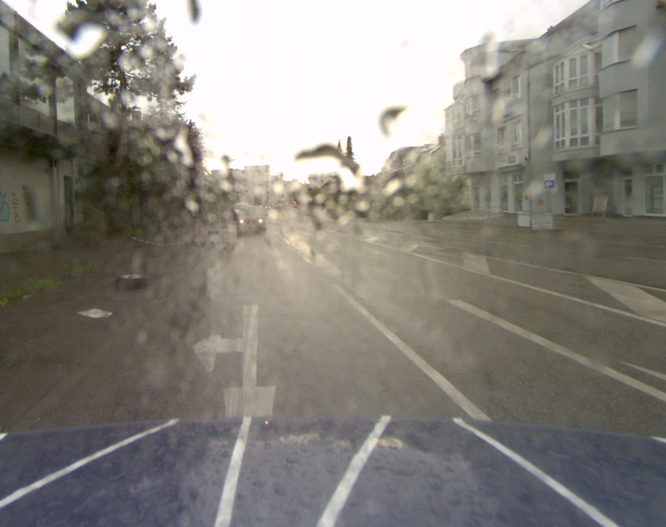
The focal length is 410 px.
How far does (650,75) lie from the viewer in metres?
20.0

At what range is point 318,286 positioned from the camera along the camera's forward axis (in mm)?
8668

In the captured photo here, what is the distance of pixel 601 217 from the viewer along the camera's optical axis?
2497 centimetres

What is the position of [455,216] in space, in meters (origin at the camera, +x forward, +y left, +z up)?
(34.90, -9.16, 3.91)

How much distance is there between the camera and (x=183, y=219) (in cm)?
3376

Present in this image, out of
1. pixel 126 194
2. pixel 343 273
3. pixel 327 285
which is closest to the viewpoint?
pixel 327 285

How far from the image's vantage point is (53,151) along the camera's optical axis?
12.9 m

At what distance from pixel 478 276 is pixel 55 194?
15.6m

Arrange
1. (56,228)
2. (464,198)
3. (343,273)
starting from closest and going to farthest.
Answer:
(343,273)
(56,228)
(464,198)

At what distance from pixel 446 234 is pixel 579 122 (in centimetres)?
920

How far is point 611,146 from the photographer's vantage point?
851 inches

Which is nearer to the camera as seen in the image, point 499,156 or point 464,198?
point 499,156

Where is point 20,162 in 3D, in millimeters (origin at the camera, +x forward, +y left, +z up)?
(12389, 11124, 3479)

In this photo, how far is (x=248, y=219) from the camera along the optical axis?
23797mm

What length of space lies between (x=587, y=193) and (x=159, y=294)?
2559 centimetres

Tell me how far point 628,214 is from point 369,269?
64.5 feet

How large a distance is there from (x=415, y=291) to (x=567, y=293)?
95.8 inches

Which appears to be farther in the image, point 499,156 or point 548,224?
point 499,156

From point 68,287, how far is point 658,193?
2541 cm

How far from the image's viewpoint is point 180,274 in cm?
999

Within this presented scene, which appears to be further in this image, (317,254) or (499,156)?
(499,156)

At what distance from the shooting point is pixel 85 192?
687 inches

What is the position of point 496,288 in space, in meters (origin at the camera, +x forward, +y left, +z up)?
(8.52, -2.88, -0.39)
